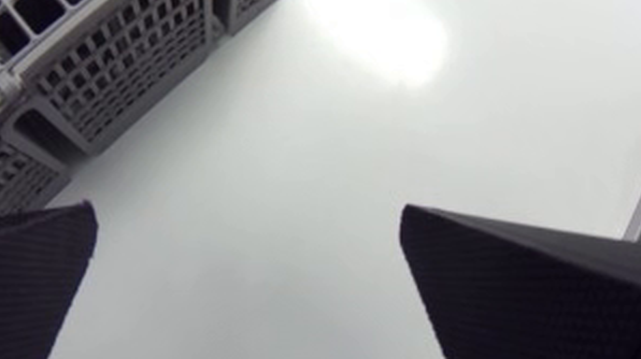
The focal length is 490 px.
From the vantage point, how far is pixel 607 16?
0.325 meters

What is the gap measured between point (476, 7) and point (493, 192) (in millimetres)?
122

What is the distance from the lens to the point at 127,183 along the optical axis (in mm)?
237

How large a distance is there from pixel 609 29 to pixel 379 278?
0.866 ft

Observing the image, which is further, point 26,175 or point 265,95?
point 265,95

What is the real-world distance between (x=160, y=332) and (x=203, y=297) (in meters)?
0.028

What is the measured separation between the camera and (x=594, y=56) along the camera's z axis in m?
0.314

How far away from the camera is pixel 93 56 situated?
15.9 cm

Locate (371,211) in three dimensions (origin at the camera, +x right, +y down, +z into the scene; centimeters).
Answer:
(2.7, 1.8, 26.0)

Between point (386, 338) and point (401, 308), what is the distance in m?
0.018

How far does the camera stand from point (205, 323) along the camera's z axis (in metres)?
0.233

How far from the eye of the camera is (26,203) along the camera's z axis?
0.697 ft

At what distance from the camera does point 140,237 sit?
0.234m

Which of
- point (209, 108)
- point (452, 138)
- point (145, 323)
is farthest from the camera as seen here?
point (452, 138)

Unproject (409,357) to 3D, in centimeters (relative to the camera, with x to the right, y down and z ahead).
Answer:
(5.0, 9.7, 25.0)

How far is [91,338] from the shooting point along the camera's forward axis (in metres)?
0.220

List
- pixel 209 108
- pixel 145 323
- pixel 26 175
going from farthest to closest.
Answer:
1. pixel 209 108
2. pixel 145 323
3. pixel 26 175

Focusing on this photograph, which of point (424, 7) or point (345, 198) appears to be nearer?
point (345, 198)

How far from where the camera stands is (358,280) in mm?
252

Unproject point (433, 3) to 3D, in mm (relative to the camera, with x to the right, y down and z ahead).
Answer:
(75, -109, 292)

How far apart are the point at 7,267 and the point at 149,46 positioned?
145 mm

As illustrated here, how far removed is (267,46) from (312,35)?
0.027 m

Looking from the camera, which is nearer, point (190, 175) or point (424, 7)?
point (190, 175)
